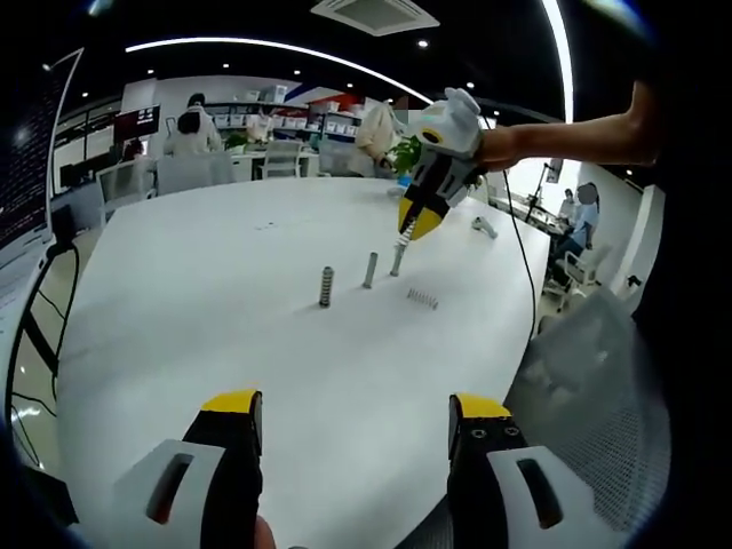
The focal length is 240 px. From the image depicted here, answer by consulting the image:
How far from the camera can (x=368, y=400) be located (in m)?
0.221

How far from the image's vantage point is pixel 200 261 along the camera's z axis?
0.371m

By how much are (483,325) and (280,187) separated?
3.043 ft

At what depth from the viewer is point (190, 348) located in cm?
22.3

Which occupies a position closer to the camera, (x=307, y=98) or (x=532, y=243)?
(x=532, y=243)

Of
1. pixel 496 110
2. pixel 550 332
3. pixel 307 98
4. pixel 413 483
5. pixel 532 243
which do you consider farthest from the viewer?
pixel 307 98

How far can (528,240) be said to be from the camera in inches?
40.15

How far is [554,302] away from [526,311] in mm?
2852

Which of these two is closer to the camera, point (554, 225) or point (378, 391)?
point (378, 391)

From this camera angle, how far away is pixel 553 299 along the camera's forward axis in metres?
2.392

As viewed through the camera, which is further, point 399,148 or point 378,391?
point 399,148

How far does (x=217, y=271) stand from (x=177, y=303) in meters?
0.099

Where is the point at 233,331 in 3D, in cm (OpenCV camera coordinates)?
(-15.3, 5.7, 26.2)

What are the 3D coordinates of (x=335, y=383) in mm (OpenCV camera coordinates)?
(-25, 101, 232)

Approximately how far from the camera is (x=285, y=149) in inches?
105.76

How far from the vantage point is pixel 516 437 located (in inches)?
2.43

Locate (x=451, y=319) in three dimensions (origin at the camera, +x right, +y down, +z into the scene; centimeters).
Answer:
(14.2, 5.5, 35.5)

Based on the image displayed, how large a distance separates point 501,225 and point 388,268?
1.021 m

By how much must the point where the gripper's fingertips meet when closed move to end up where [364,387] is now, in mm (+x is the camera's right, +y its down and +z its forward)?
(1, 47, 118)

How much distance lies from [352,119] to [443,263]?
19.918ft

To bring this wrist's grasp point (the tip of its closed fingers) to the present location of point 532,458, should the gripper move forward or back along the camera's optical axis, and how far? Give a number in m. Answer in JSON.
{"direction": "back", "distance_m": 0.070}

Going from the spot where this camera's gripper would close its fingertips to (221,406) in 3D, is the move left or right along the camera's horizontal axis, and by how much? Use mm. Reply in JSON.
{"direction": "left", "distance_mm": 58}

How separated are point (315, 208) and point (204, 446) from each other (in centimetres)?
72.7

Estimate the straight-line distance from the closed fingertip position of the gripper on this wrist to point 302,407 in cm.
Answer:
11.8

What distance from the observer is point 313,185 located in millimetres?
1023

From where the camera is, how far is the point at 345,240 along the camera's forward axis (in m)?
0.537

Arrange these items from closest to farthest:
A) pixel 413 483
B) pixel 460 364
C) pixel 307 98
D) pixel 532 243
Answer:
1. pixel 413 483
2. pixel 460 364
3. pixel 532 243
4. pixel 307 98
